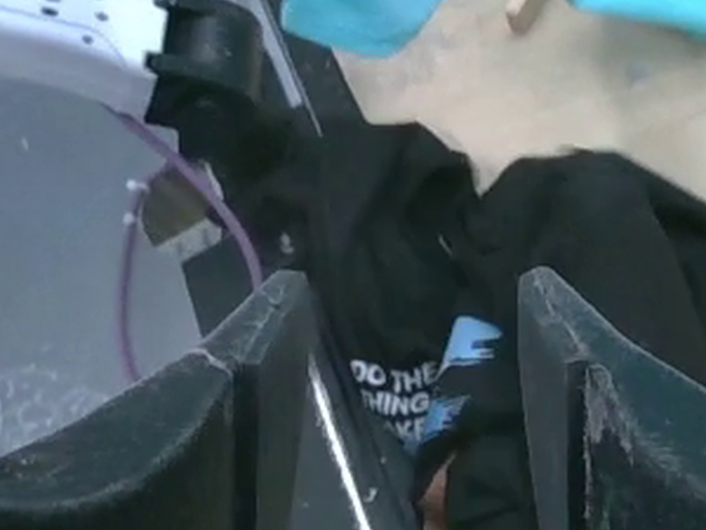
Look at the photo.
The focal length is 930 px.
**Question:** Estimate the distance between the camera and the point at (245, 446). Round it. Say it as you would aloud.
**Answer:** ten centimetres

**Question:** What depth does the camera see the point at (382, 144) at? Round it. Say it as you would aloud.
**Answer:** sixty-one centimetres

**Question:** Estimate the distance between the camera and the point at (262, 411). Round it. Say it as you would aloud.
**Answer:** eleven centimetres

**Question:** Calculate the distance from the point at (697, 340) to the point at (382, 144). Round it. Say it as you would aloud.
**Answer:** twenty-four centimetres

